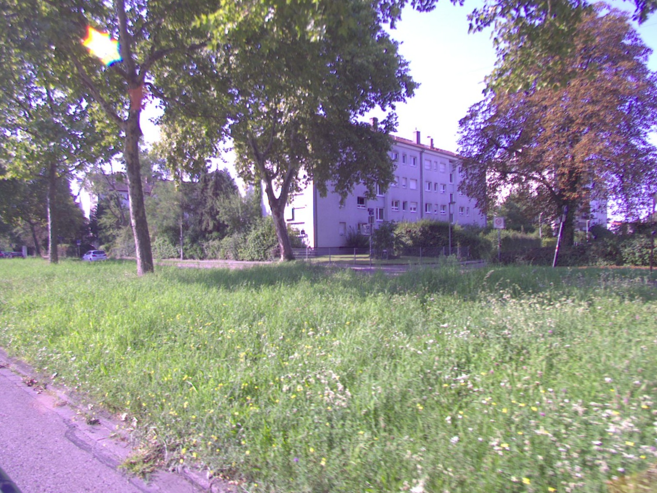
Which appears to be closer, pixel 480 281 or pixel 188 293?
pixel 188 293

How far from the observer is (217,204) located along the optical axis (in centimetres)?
4465

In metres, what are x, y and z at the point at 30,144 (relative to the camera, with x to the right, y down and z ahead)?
(-13.02, -4.35, 19.15)

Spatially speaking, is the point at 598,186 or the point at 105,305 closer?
the point at 105,305

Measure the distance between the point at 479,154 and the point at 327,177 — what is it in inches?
351

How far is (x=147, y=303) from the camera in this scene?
7136mm

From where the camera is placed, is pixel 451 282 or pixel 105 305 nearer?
pixel 105 305

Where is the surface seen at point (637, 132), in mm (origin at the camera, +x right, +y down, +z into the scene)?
(16586, -5926, 23406)

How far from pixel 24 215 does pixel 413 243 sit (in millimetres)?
64970

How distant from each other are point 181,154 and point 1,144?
45.2 feet

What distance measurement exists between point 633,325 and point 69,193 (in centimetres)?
8779

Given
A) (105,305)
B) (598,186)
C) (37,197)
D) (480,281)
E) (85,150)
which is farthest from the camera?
(37,197)

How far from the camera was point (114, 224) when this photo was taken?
6425cm

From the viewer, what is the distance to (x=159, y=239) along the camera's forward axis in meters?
52.8

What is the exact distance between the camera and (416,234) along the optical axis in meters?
39.2

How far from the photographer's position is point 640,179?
25.0m

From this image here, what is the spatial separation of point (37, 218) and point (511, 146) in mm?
78213

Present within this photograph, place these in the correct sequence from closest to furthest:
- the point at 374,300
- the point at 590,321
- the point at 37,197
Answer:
1. the point at 590,321
2. the point at 374,300
3. the point at 37,197

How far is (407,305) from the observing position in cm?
652

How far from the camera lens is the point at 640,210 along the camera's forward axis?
22.0 m

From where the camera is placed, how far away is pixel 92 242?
7852 cm

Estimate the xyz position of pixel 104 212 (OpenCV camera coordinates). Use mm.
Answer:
(-35812, -5294, 70126)

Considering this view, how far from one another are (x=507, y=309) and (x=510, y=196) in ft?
82.2
